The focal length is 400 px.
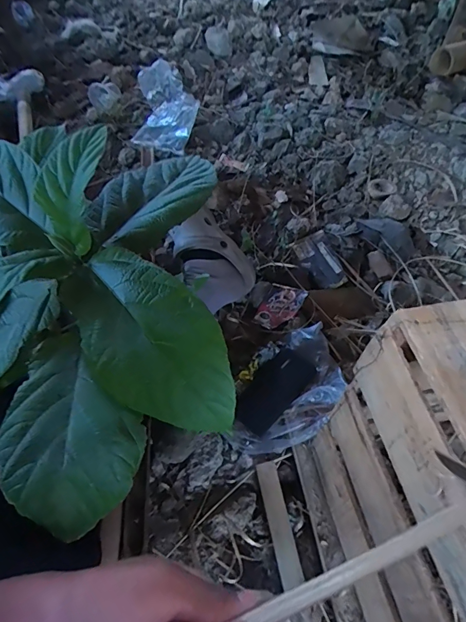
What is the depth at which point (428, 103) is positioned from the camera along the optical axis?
116.7cm

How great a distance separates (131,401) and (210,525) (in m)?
0.33

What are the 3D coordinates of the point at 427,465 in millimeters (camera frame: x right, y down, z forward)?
(164, 131, 339)

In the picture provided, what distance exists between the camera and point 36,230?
1.353 feet

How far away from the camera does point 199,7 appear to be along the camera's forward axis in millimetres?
1386

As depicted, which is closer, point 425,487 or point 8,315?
point 425,487

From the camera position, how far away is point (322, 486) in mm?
605

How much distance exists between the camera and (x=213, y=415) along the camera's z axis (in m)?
0.40

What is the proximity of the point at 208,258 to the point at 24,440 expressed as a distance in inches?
18.43

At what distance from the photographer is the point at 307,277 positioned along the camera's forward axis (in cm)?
85.2

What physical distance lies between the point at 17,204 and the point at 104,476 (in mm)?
289

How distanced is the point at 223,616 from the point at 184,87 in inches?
47.56

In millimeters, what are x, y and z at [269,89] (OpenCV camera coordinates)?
(109, -655, 1187)

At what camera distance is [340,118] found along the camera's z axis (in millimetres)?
1116

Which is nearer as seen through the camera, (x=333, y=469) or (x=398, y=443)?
(x=398, y=443)

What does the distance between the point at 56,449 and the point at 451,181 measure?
106.4 cm

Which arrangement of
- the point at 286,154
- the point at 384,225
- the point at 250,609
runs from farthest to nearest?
the point at 286,154 > the point at 384,225 > the point at 250,609

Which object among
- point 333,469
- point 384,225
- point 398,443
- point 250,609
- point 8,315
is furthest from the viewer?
point 384,225

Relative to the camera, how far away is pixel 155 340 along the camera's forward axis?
0.37 meters

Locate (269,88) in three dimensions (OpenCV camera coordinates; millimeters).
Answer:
(110, -661, 1193)

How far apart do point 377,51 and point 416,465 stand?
1.31m

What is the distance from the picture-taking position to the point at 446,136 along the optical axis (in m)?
1.09

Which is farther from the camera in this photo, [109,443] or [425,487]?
[109,443]
